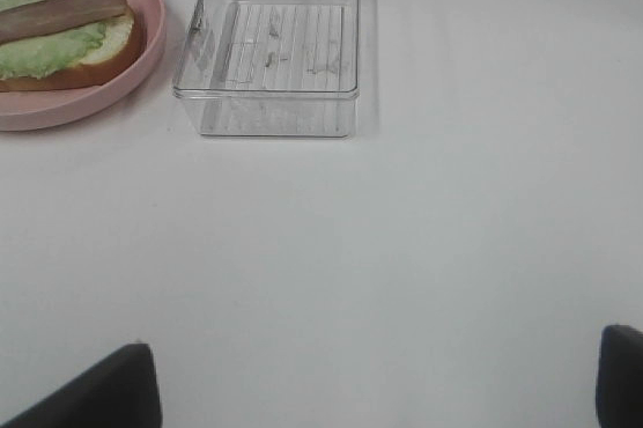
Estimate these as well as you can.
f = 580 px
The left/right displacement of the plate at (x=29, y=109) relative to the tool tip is 0.256 meters to the left.
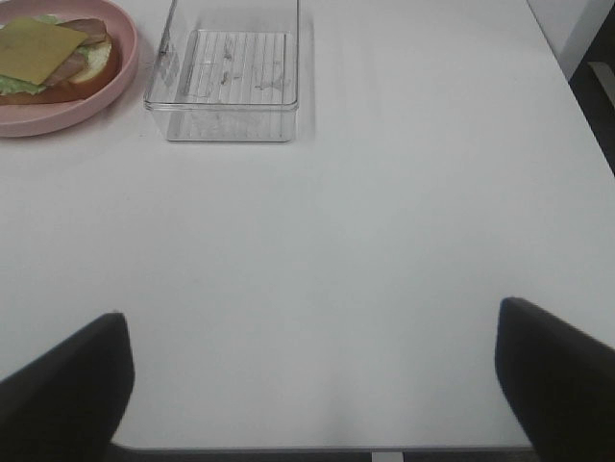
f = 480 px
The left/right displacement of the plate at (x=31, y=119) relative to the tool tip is 0.234 meters to the left.
